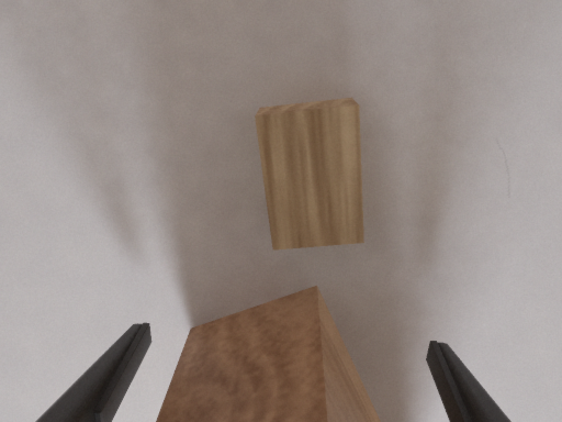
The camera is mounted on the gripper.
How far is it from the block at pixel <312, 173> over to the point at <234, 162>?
approximately 0.03 metres
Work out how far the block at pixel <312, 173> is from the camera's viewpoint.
approximately 0.11 metres
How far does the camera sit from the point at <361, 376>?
approximately 0.15 metres
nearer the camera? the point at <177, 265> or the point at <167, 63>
the point at <167, 63>
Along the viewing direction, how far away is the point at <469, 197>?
approximately 0.12 metres
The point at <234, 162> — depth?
approximately 0.12 metres
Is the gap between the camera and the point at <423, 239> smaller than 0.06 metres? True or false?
false
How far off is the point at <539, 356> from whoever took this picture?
approximately 0.15 metres
